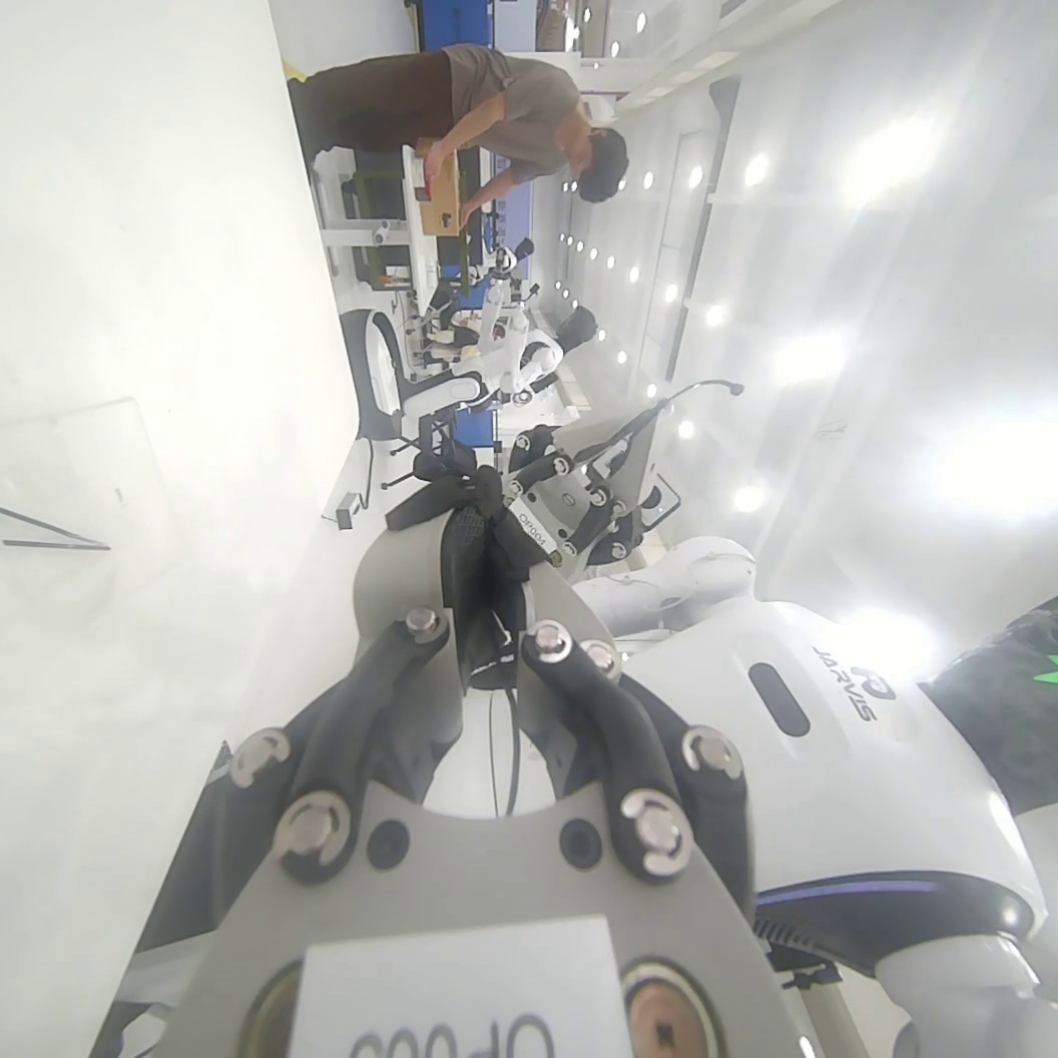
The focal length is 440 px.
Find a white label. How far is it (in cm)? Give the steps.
Pixel: (536, 990)
Edges: (301, 987), (619, 987)
Size in pixels = 619 − 301 = 318 px
Real size ≈ 3.5 cm
Distance from the camera = focal length × real size / size in pixels = 440 × 3.5 / 318 = 4.8 cm
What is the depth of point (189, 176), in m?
0.351
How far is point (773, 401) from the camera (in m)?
4.660
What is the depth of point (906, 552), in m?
3.739
